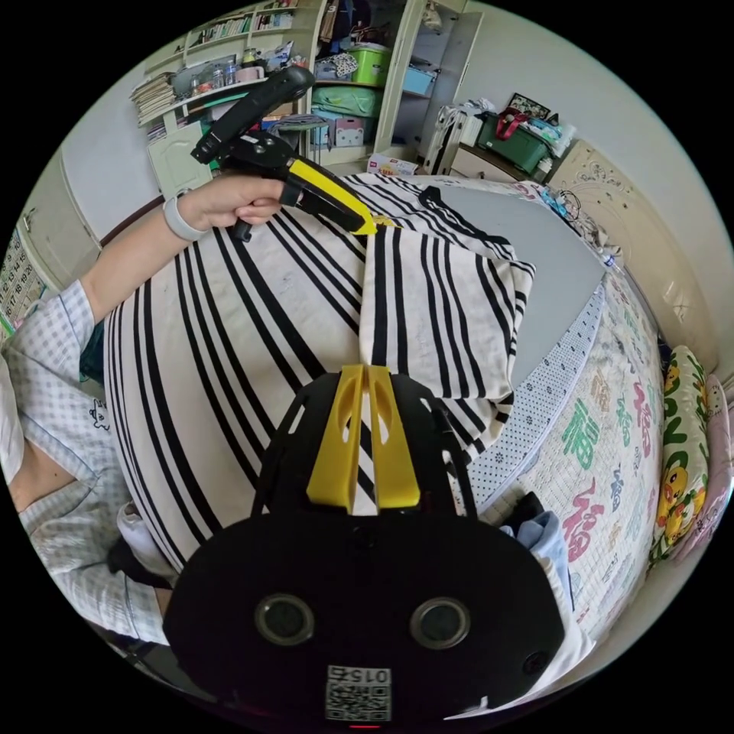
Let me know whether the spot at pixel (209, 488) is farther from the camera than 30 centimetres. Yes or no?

No.

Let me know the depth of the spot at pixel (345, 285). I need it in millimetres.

227 millimetres.

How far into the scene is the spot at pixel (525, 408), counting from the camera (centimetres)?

20.8 centimetres.

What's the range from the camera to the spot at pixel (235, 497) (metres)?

0.138 metres.

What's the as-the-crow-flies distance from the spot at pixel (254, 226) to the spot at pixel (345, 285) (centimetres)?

18.9 centimetres.

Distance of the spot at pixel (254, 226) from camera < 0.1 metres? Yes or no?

No.

